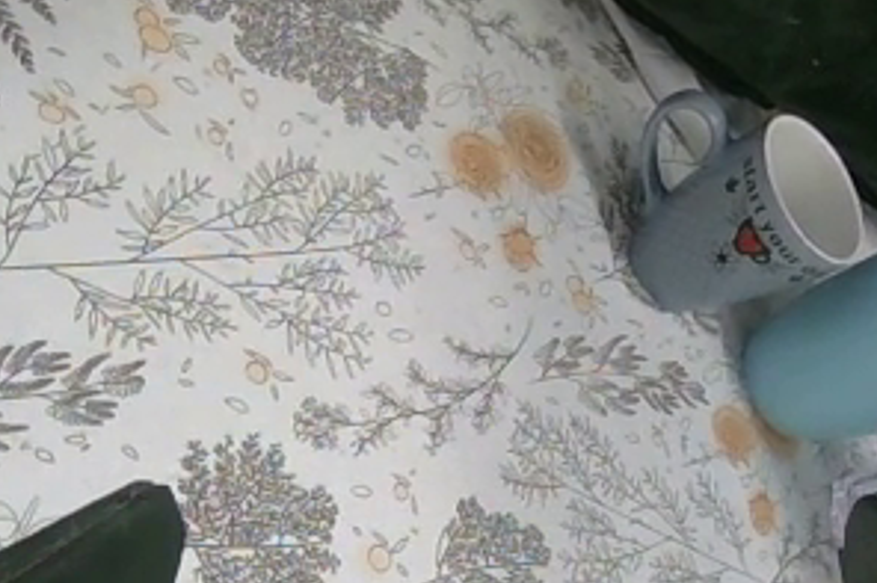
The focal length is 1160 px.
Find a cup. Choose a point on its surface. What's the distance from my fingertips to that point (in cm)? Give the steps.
Where the fingertips would meet: at (495, 518), depth: about 14.9 cm
Cup: at (765, 217), depth: about 46.3 cm
Ahead = object depth - fingertip depth = 46.3 - 14.9 = 31.4 cm
Right of the fingertips: about 10.0 cm
Down from the fingertips: about -8.2 cm
Distance = sqrt(ahead^2 + right^2 + down^2) = sqrt(31.4^2 + 10.0^2 + (-8.2)^2) = 34.0 cm
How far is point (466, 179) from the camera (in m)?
0.468
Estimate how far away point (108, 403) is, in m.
0.329
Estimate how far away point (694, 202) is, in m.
0.489
